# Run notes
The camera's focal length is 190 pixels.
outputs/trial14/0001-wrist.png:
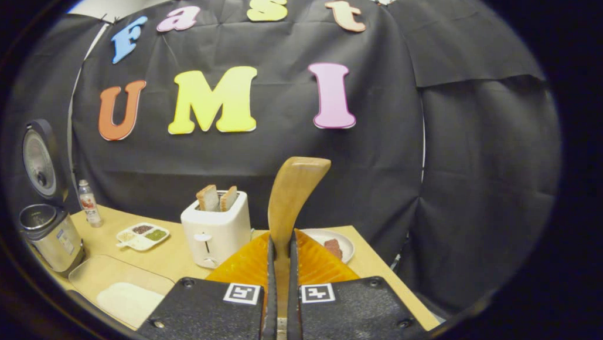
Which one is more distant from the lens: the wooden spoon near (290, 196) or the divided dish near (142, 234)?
divided dish

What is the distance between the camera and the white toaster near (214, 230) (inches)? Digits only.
13.3

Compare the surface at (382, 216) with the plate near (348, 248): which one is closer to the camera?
plate near (348, 248)

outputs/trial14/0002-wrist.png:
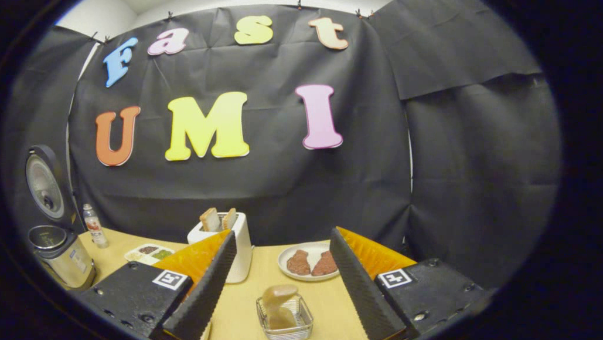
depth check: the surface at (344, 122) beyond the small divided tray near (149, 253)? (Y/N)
Y

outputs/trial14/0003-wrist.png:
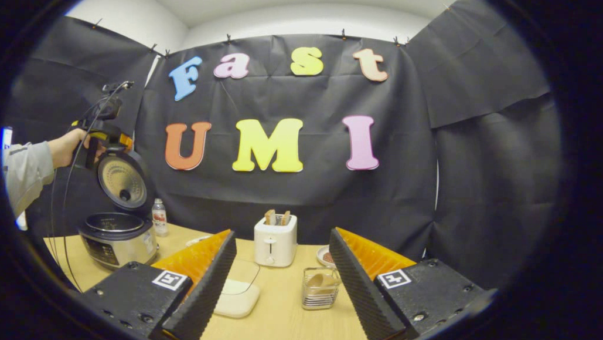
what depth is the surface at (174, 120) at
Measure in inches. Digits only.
36.0

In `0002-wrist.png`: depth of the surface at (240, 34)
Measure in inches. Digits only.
26.4

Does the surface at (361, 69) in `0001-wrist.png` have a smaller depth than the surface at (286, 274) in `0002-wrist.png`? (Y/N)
N

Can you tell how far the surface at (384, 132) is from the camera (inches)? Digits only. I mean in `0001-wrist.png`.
28.0

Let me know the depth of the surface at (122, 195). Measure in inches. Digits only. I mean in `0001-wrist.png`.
21.4

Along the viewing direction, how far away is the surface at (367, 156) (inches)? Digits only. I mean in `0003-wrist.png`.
34.5

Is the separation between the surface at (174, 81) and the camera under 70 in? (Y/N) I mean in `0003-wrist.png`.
Y

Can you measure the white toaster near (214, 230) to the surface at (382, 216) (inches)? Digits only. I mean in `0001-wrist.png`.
27.4

